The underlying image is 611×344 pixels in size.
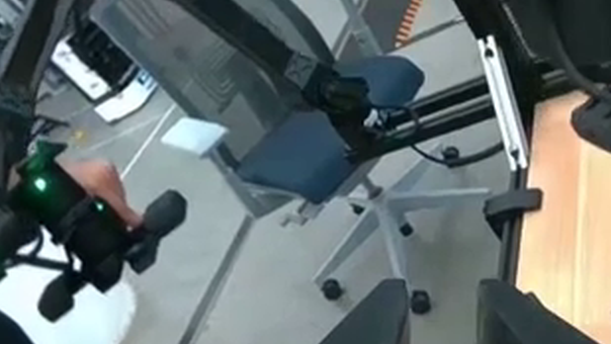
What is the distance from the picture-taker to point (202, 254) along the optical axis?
3003 millimetres

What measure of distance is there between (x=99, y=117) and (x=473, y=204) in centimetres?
469.3

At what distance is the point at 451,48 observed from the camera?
281.3 cm

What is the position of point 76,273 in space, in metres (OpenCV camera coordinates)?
(-0.202, 0.092, 0.602)

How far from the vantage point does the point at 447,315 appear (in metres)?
1.744

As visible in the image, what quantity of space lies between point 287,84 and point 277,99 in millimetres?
1256

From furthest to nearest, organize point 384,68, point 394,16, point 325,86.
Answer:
point 394,16 → point 384,68 → point 325,86

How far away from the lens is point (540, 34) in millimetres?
307

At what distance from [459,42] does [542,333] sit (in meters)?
2.881

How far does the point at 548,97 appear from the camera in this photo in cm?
73.1

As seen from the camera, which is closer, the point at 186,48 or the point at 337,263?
the point at 186,48

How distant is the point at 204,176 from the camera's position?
144.12 inches

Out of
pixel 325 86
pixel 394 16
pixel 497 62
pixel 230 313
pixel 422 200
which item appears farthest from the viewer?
pixel 394 16

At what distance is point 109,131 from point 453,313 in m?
4.425

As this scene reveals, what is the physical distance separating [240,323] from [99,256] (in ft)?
6.166

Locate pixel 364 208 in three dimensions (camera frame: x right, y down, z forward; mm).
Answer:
(206, 124, 2156)

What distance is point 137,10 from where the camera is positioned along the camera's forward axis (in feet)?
6.080

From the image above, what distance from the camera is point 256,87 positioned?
6.659ft

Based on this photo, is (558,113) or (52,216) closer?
(52,216)

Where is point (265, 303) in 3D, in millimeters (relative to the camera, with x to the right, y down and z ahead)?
(-137, 484, 2387)

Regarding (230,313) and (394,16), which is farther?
(394,16)

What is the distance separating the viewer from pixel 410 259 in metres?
2.004

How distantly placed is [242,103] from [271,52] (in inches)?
47.74
